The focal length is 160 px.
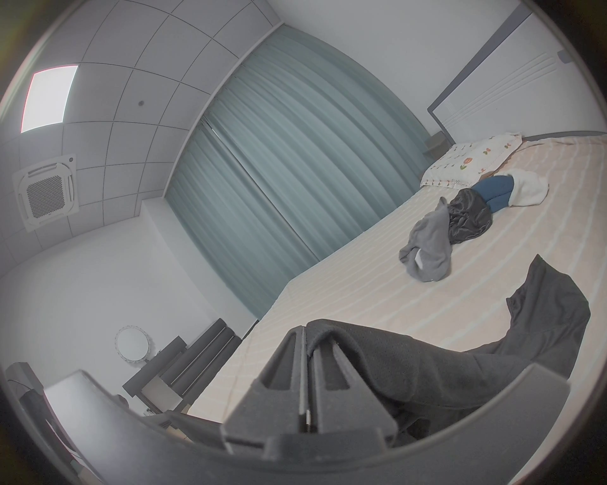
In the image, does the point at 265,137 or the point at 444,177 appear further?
the point at 265,137

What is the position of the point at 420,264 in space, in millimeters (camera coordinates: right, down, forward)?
(344, 62, 413)

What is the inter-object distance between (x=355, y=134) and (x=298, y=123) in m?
0.577

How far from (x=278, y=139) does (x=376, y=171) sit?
103.7cm

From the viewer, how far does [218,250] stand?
2.336 meters

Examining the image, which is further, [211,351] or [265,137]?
[211,351]

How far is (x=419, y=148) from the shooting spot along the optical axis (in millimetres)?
1227

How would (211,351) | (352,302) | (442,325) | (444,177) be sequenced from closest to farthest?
(442,325) < (352,302) < (444,177) < (211,351)

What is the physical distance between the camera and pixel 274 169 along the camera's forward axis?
1658 mm

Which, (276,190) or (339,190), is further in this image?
(276,190)

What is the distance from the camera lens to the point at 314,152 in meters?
1.485

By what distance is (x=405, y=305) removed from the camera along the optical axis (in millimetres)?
373

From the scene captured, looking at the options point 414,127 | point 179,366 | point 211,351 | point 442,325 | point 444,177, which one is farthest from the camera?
point 211,351

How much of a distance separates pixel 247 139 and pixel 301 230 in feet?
4.026

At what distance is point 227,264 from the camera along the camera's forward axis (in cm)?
236.9

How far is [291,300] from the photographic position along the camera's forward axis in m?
1.108

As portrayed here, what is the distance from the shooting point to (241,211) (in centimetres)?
195.5

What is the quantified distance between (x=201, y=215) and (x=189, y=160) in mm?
869

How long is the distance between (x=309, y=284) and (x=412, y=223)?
29.63 inches

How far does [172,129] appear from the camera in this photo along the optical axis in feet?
5.022

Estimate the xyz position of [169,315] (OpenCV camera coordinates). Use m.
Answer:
(-1.993, 1.083, 1.897)

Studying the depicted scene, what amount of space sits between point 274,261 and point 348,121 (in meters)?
1.748

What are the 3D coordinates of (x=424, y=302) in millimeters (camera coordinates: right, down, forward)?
(299, 146, 333)
